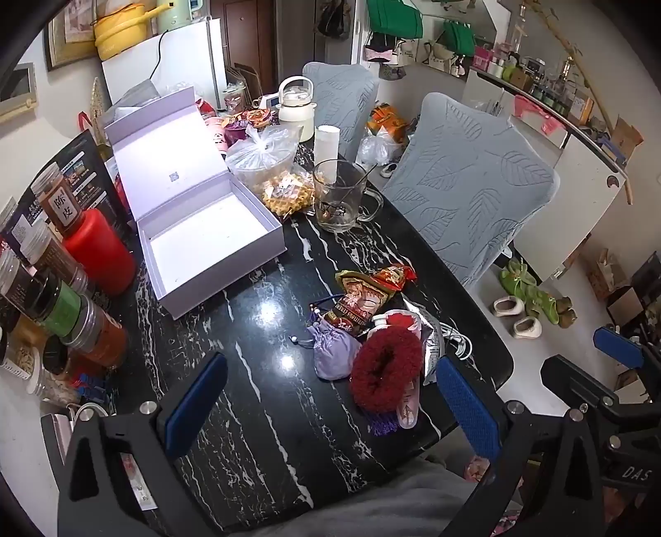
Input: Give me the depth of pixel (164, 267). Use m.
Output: 0.389
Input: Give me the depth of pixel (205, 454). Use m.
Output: 0.239
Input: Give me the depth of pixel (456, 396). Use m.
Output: 0.086
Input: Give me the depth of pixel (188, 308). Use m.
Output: 0.347
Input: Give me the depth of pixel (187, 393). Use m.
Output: 0.075
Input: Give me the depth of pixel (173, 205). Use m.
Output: 0.424
